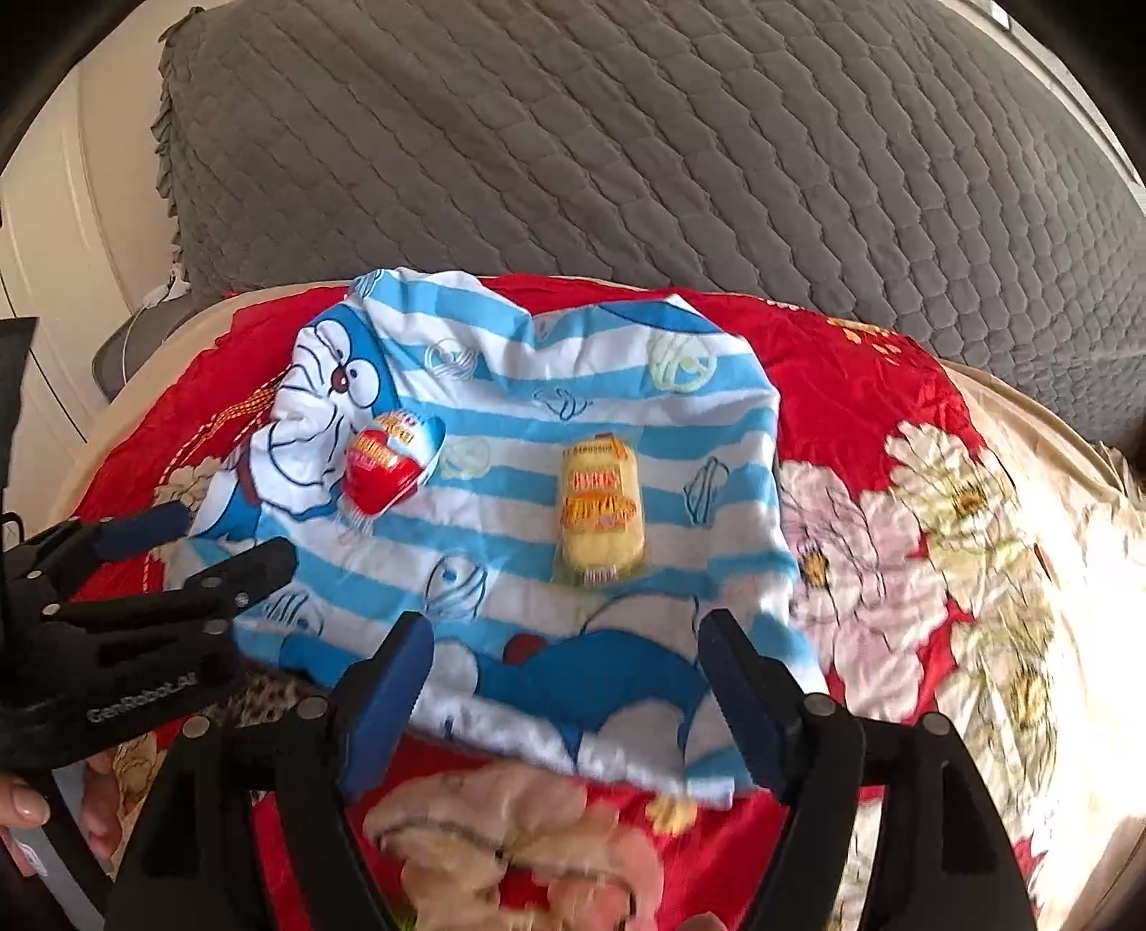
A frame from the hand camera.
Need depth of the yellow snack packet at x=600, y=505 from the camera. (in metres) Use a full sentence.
Measured from the camera, the yellow snack packet at x=600, y=505 is 0.207 m away.
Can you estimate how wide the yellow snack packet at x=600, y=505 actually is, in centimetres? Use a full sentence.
In reality, the yellow snack packet at x=600, y=505 is 3.8 cm wide.
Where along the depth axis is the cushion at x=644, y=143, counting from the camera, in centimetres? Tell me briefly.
The cushion at x=644, y=143 is at a depth of 34.0 cm.
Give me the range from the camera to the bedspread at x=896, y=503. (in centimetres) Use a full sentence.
Along the camera's viewing axis, the bedspread at x=896, y=503 is 22.3 cm out.
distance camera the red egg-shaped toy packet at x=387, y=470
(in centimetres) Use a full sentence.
In this image, the depth of the red egg-shaped toy packet at x=387, y=470 is roughly 21.5 cm.
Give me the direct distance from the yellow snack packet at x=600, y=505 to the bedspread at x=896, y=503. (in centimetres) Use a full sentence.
The direct distance between the yellow snack packet at x=600, y=505 and the bedspread at x=896, y=503 works out to 19.4 cm.
